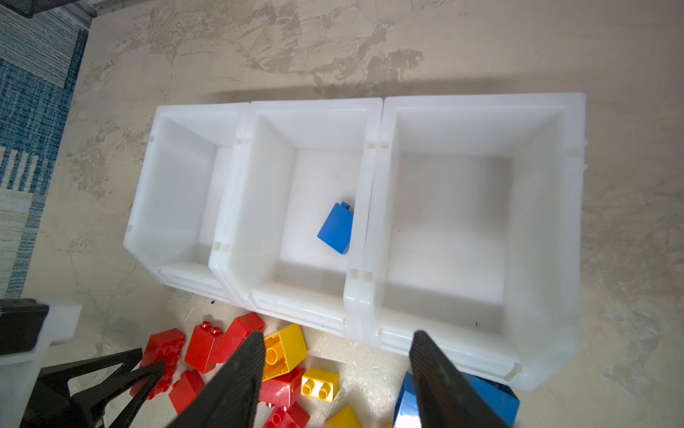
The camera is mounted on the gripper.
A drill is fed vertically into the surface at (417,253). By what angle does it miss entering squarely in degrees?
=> Approx. 1°
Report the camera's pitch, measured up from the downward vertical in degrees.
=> Approx. 19°
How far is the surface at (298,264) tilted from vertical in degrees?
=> Approx. 89°
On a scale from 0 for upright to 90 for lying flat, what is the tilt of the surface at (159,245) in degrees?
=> Approx. 2°
